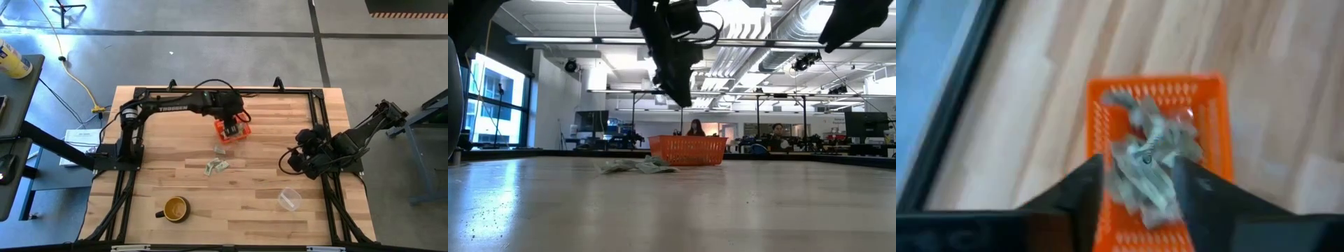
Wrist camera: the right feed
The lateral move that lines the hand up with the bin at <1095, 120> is 33 millimeters to the left.
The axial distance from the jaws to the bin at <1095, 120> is 90 millimeters.
